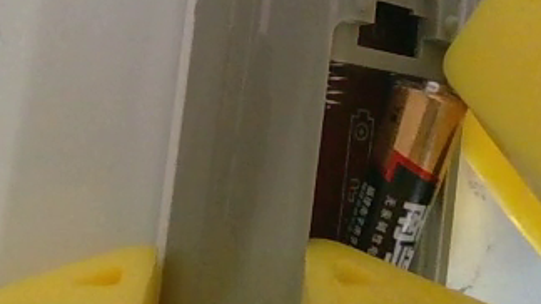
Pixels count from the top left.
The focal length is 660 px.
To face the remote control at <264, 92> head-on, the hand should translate 5 millimetres to the right and 29 millimetres up.
